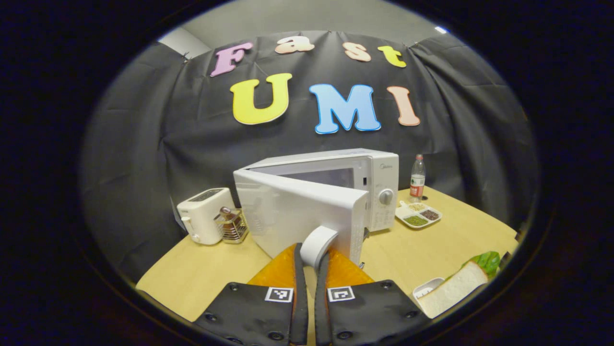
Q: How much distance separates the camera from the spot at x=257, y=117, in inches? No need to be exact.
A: Close to 27 inches.
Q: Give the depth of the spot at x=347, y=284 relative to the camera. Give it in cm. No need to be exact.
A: Close to 7 centimeters.
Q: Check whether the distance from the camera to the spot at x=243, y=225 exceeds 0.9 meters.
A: No
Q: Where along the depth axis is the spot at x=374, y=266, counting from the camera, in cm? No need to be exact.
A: 29 centimeters from the camera.
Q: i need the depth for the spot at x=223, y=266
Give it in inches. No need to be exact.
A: The spot at x=223, y=266 sits about 12 inches away.
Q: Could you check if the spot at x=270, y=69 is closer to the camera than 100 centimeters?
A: Yes
